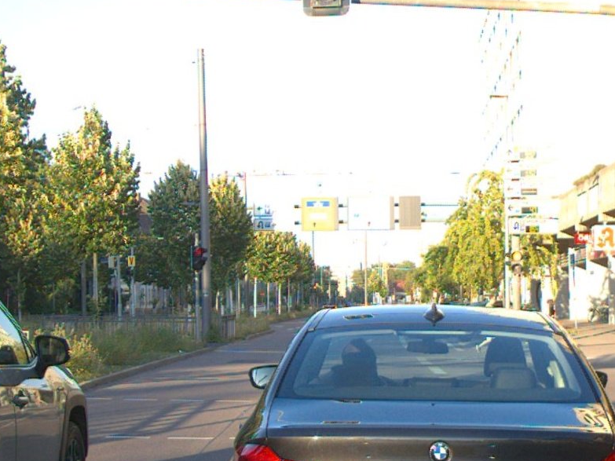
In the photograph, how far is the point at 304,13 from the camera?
16.7m

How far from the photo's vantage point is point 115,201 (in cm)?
3443

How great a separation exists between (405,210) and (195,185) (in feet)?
82.3

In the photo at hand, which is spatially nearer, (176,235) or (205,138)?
(205,138)

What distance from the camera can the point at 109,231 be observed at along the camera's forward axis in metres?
35.4

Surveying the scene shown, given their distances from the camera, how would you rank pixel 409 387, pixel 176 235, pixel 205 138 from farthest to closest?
pixel 176 235 → pixel 205 138 → pixel 409 387

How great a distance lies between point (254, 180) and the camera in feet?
248

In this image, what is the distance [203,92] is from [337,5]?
29.0 meters

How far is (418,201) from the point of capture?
75017mm

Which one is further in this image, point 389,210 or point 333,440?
point 389,210

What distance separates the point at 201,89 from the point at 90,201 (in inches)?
454

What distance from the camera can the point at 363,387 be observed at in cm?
493

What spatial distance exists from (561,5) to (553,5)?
109 mm

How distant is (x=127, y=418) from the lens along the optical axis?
15.9 metres

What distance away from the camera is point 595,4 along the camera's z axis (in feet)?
53.9

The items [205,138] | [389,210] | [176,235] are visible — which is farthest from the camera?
[389,210]

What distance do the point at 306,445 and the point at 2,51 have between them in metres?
23.3

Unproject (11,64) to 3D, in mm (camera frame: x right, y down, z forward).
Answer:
(-6135, -3282, 26814)

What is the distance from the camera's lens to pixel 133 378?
23879mm

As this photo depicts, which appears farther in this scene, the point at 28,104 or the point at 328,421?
the point at 28,104

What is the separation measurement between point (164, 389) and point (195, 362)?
9037mm

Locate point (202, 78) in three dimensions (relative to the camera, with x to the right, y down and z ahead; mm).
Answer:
(-3705, -5129, 45421)

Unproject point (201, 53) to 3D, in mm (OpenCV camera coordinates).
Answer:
(-3729, -5962, 45357)
